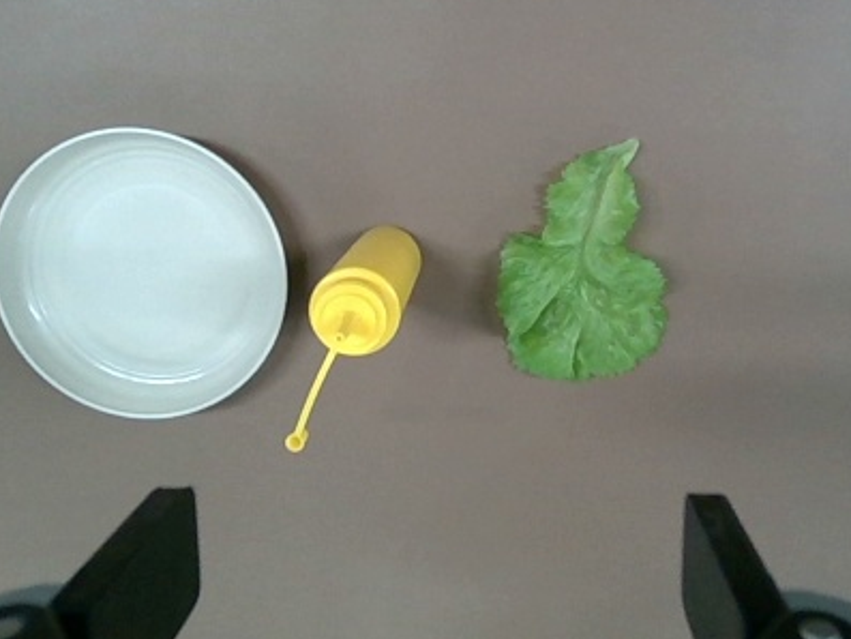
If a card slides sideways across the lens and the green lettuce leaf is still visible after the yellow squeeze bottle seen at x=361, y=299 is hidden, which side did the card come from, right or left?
left
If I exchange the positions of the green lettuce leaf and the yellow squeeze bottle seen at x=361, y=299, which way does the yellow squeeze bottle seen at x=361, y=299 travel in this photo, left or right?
right
